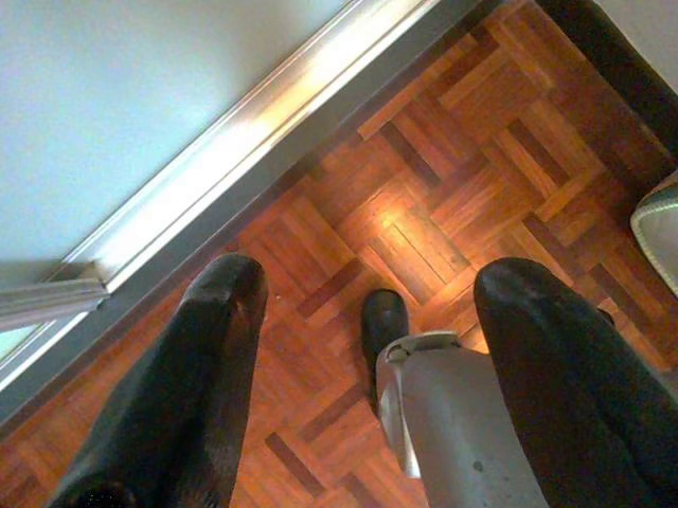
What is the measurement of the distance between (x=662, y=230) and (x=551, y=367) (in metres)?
0.634

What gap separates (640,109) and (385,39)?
404 millimetres

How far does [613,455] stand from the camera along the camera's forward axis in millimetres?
58

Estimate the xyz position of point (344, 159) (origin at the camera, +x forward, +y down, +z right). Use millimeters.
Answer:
(645, -153, 7)

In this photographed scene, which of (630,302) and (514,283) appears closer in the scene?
(514,283)

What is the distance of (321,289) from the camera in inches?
25.45

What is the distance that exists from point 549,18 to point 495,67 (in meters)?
0.112

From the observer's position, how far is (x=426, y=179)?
645 millimetres

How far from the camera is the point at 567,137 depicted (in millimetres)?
636

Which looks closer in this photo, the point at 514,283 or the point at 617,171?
the point at 514,283

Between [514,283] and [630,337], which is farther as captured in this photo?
[630,337]

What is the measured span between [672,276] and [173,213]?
693mm

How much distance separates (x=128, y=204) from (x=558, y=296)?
1.770 ft

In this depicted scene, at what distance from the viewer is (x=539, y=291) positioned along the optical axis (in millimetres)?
80

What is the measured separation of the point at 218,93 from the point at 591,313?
46.2 cm

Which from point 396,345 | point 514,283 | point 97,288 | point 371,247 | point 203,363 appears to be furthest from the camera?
point 371,247

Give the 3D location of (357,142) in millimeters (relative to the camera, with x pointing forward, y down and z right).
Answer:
(647, -179, 27)

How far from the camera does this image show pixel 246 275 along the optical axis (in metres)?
0.090

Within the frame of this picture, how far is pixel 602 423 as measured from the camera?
0.194 feet

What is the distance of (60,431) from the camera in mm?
653

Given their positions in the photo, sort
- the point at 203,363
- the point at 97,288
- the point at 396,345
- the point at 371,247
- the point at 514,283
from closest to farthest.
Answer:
the point at 203,363 < the point at 514,283 < the point at 396,345 < the point at 97,288 < the point at 371,247

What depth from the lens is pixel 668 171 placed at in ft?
2.067

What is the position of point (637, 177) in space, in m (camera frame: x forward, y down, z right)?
(0.634, -0.126, 0.449)
